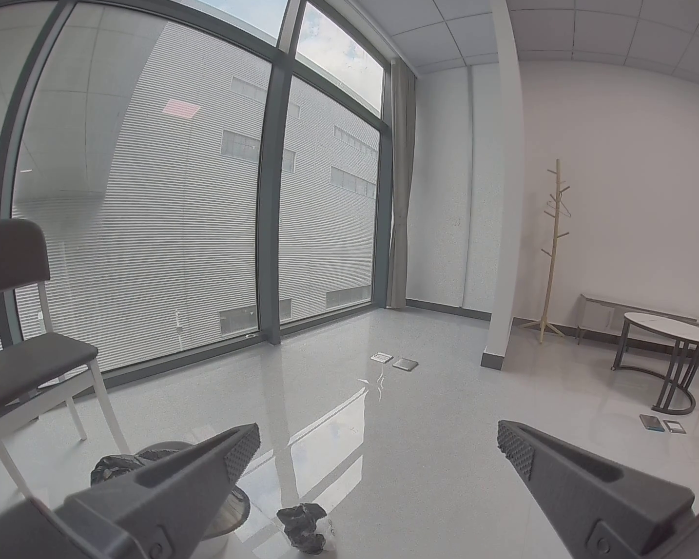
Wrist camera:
> At what distance from the camera does the spot at <281, 453> appear?
About 0.73 m.
> What is the distance between the camera and the spot at <548, 226>?
About 1.93 m.
> I want the depth gap: how far behind the spot at <181, 346> is the spot at <386, 310>?
About 1.39 m.
> distance camera the spot at <567, 105>
About 1.66 m.
> From this vantage point, how far off is the spot at <271, 159>?
About 1.56 m.
> Is it more than 2 m from the camera to the spot at <224, 260>? Answer yes or no.
No.
